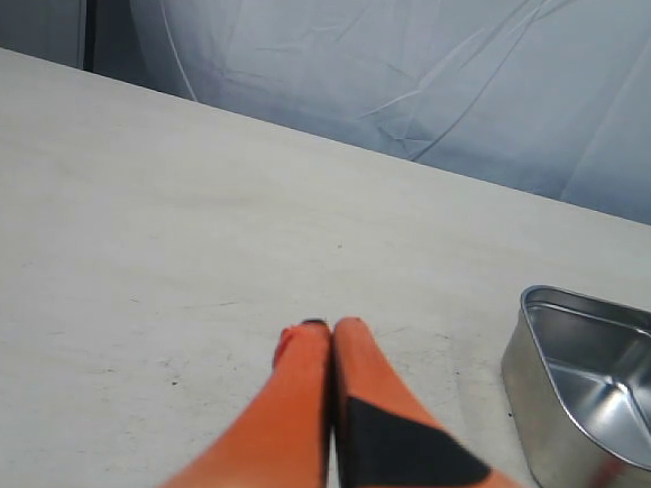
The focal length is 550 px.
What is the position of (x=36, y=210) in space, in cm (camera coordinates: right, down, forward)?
(-21.8, -2.6, 41.9)

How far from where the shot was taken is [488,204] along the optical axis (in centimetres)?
65.9

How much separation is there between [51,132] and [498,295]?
0.439 m

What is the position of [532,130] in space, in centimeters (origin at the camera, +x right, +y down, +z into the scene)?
(28.0, -15.3, 74.3)

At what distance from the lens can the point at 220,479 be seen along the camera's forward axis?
0.065 metres

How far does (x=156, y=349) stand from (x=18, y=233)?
0.469ft

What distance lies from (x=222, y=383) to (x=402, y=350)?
13.6cm

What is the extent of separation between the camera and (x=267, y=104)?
2.388 ft

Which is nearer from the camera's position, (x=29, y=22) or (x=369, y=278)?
(x=369, y=278)

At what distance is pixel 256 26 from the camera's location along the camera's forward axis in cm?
67.4

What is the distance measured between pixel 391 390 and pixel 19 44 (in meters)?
1.138

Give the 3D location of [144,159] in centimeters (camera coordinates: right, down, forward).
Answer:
(-17.2, -8.0, 52.2)

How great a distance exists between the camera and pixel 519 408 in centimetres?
37.1

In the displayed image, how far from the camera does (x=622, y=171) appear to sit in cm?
76.6

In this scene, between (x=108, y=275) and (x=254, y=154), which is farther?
(x=254, y=154)

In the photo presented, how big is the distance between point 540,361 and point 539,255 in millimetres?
273

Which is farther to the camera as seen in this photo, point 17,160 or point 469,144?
point 469,144

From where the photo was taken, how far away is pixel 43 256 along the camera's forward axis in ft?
1.252

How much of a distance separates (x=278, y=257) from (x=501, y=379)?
19.3cm

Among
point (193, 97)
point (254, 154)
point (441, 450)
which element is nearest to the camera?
point (441, 450)

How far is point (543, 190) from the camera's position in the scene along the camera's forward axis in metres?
0.793

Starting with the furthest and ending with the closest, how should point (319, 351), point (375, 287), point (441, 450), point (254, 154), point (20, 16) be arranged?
point (20, 16) > point (254, 154) > point (375, 287) > point (319, 351) > point (441, 450)

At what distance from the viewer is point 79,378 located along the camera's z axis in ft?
1.025
